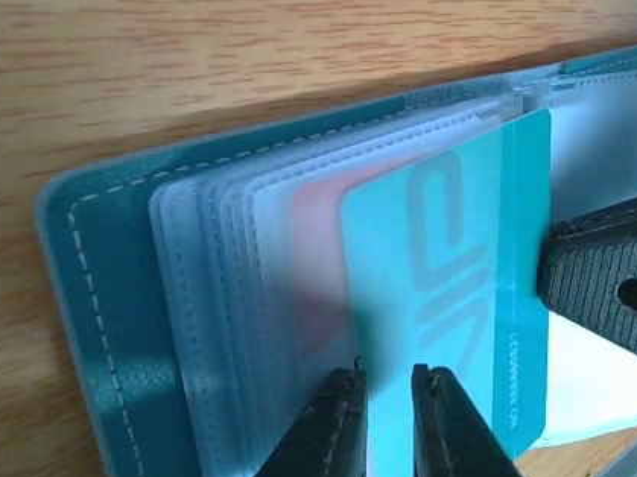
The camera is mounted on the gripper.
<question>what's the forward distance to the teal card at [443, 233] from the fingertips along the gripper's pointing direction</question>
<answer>That'd be 2.0 centimetres.</answer>
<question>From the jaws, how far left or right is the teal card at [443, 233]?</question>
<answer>For the teal card at [443, 233]: 0.9 centimetres to the right.</answer>
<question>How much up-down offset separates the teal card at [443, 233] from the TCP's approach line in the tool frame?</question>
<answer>Move 2.0 centimetres up.</answer>
